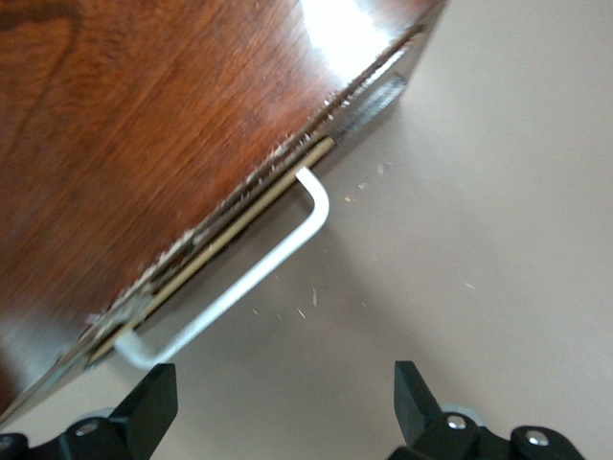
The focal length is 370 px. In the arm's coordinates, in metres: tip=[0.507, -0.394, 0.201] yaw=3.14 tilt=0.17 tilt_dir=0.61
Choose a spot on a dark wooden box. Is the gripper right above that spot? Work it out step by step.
Dark wooden box: pixel (144, 115)
Going straight down, the gripper lands at: (328, 257)
Error right in the picture ~ -0.055 m
Error up in the picture ~ 0.113 m
Picture right, in the arm's axes = (cos(yaw), sin(yaw)) = (cos(3.14), sin(3.14)) = (-1.000, 0.002)
Picture up, in the arm's axes = (-sin(yaw), cos(yaw)) = (-0.002, -1.000)
Move = error right * picture right + error up * picture up = -0.055 * (-1.000, 0.002) + 0.113 * (-0.002, -1.000) = (0.055, -0.113) m
New position = tip + move = (0.507, -0.394) + (0.055, -0.113) = (0.562, -0.507) m
Distance to move = sqrt(0.055**2 + (-0.113)**2) = 0.126 m
Lined up (within 0.02 m)? 0.126 >= 0.02, so no
